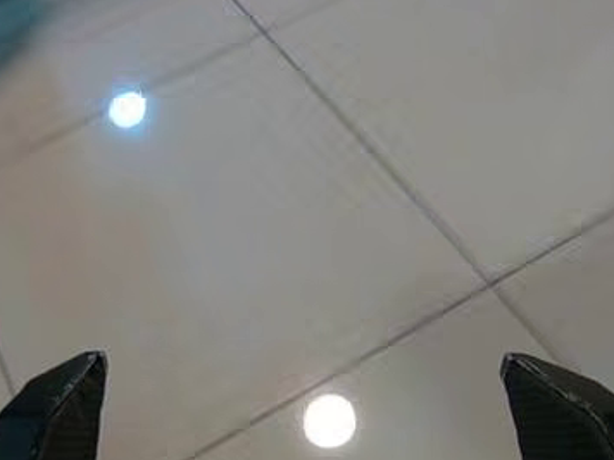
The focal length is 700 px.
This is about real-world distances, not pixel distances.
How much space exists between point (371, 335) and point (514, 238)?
21.9 cm

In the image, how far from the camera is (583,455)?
0.295 feet

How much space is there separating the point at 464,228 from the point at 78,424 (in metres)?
0.842

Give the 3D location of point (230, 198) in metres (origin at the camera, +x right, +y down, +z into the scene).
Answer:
(-0.107, -0.043, 0.968)

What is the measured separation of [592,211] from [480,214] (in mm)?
133

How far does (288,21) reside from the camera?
118.2 centimetres

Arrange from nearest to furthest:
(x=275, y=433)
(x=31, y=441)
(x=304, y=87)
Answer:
1. (x=31, y=441)
2. (x=275, y=433)
3. (x=304, y=87)

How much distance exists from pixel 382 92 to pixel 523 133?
213 mm

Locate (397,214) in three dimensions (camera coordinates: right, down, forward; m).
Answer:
(0.116, -0.019, 0.926)

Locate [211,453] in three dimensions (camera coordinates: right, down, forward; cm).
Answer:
(-10.8, 25.1, 76.6)

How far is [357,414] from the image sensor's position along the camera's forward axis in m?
0.776

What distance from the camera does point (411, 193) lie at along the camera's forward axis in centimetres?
94.2

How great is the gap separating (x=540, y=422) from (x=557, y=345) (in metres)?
0.749

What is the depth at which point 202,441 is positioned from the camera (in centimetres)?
77.4

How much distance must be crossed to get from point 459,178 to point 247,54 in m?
0.416

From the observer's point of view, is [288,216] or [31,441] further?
[288,216]

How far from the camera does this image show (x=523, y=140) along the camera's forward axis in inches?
38.29

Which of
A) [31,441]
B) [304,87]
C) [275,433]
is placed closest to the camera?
[31,441]

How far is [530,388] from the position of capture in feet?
0.354

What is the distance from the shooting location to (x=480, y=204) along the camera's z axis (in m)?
0.922

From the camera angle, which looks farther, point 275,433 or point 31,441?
point 275,433

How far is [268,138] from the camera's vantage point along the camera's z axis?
1.030m

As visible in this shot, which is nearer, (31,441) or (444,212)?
(31,441)
